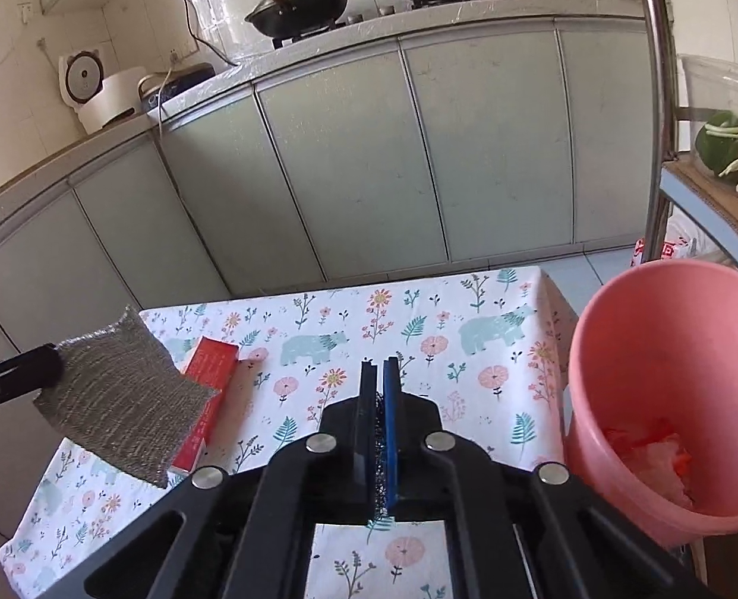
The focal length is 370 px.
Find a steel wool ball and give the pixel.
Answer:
(379,449)

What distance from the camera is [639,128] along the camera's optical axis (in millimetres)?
717

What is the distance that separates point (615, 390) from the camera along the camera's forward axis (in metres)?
0.291

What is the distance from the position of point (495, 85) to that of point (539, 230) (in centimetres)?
44.3

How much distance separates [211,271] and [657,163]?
1258 mm

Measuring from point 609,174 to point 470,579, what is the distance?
1097 mm

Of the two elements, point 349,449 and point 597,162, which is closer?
point 349,449

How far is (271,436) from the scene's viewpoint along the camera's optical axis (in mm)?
273

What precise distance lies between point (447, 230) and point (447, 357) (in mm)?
794

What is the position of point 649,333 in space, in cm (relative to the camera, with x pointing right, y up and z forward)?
(25.8, -3.6, 26.5)

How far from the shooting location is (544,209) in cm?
93.6

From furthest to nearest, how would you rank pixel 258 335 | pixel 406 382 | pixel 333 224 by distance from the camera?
1. pixel 333 224
2. pixel 258 335
3. pixel 406 382

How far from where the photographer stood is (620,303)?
240 millimetres

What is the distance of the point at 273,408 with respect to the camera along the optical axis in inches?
11.62

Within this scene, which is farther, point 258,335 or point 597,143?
point 597,143

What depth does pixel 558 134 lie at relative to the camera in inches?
31.09

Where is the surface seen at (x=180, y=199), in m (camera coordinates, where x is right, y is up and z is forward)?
(-0.611, 0.314, 1.045)

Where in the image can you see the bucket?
(696, 360)

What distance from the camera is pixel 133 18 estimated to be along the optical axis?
106.4 centimetres
